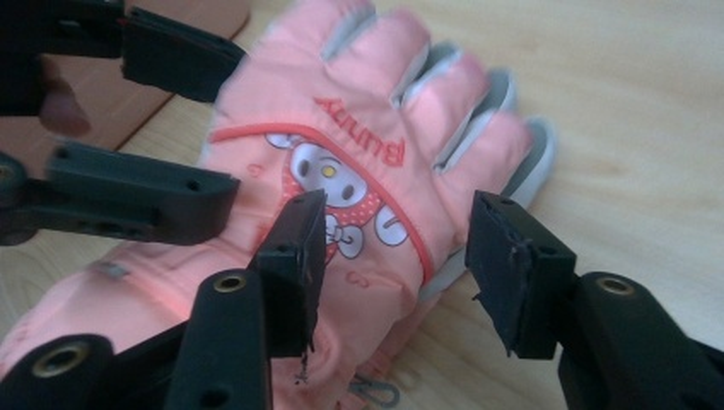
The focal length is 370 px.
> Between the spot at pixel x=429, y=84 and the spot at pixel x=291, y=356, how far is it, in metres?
0.105
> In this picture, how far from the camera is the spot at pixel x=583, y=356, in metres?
0.063
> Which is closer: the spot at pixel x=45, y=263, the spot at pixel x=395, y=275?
spot at pixel x=395, y=275
